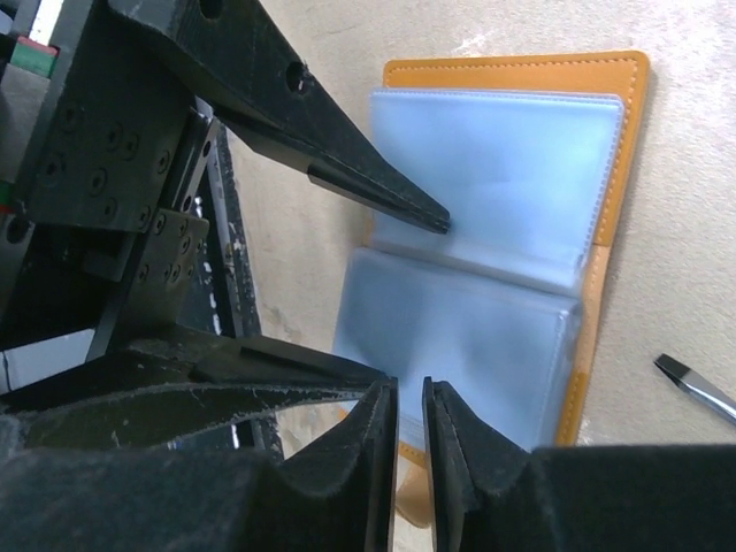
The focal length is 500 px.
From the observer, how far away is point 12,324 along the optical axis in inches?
5.01

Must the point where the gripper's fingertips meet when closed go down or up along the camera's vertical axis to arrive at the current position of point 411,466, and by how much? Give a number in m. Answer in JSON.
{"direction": "down", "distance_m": 0.049}

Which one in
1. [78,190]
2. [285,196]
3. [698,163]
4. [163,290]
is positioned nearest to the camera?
[78,190]

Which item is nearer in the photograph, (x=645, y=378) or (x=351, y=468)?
(x=351, y=468)

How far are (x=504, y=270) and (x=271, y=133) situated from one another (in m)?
0.089

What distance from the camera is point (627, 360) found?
151 mm

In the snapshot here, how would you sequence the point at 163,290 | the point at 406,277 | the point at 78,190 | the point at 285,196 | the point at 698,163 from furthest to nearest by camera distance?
the point at 285,196
the point at 406,277
the point at 163,290
the point at 698,163
the point at 78,190

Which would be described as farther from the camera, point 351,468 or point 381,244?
point 381,244

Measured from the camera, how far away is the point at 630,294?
0.150m

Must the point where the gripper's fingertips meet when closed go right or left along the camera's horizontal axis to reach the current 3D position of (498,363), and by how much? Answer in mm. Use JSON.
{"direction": "right", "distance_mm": 31}

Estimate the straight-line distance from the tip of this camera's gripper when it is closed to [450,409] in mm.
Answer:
36

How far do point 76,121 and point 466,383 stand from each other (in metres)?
0.135

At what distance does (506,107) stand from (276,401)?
122 millimetres

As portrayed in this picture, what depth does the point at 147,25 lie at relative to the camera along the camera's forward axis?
95 mm

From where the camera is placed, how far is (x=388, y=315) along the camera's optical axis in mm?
194

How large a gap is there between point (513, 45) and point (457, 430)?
141 millimetres

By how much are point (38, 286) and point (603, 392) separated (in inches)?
6.47

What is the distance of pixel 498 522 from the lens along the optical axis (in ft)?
0.145

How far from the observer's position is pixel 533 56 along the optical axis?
16.6 cm

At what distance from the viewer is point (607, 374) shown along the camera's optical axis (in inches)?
6.12

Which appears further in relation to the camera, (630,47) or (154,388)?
(630,47)

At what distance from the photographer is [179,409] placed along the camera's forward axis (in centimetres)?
13.1

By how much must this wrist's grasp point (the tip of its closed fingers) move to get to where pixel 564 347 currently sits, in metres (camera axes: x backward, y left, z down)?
(-0.007, -0.049, -0.005)

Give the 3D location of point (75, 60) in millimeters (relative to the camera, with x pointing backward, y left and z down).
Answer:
(-94, 52, -38)

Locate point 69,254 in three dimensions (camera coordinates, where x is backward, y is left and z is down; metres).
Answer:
(-0.136, 0.076, -0.005)

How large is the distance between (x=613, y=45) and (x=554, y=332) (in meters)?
0.093

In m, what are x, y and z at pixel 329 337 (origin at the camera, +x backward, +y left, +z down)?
(-0.243, 0.018, 0.030)
